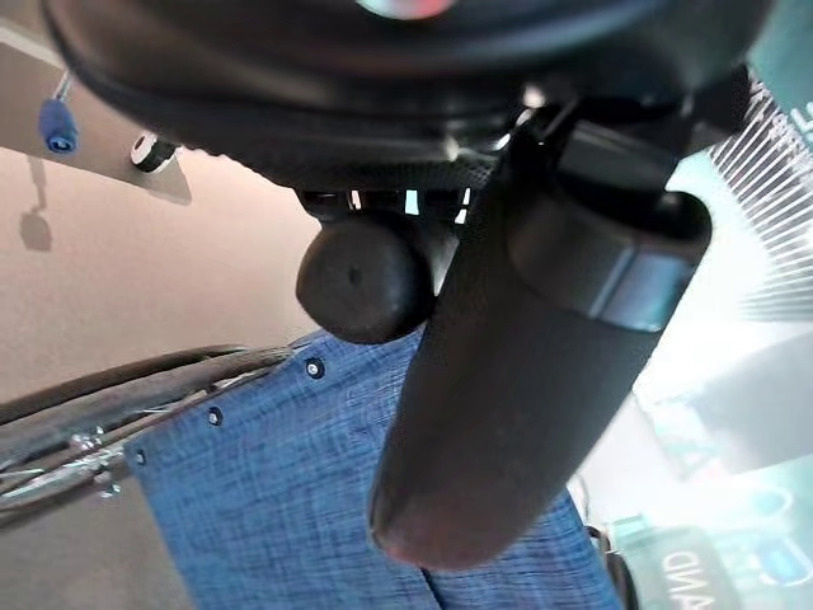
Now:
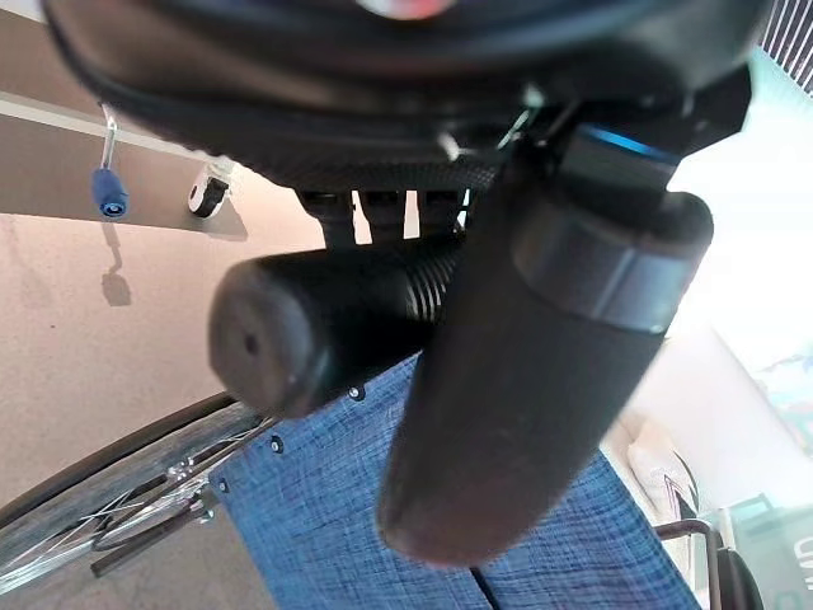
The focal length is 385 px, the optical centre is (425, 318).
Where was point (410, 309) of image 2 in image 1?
moved
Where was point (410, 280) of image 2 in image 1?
moved
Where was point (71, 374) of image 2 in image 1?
out of view
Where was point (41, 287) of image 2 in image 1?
out of view
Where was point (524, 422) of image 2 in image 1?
on the gripper
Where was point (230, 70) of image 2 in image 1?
on the gripper
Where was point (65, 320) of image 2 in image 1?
out of view
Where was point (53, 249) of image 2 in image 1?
out of view
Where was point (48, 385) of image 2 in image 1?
out of view
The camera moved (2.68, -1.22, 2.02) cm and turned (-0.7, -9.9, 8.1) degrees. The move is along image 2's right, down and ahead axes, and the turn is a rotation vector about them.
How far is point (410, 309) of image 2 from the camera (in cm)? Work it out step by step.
In image 1: it moved, so can't triangulate
Depth by eye ≈ 6.5 cm
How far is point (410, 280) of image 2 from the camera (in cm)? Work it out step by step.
In image 1: it moved, so can't triangulate
Depth by eye ≈ 6.8 cm
